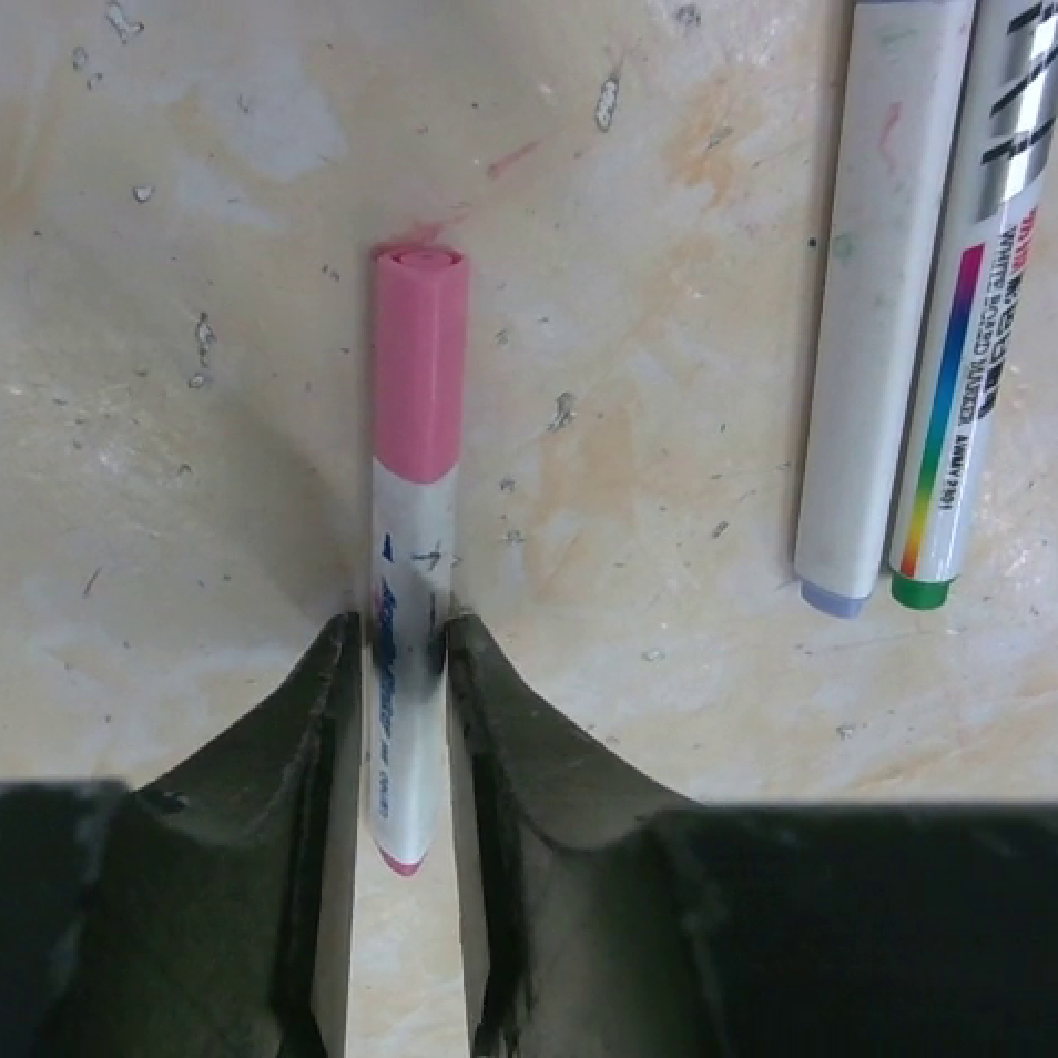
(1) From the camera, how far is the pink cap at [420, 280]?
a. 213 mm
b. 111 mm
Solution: b
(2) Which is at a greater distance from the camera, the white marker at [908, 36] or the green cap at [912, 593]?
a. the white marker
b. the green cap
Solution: b
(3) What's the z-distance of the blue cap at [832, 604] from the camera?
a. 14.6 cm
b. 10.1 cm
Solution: a
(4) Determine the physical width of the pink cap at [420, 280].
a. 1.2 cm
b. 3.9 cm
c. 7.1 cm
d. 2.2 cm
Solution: a
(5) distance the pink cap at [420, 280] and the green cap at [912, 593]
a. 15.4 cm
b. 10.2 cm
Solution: b
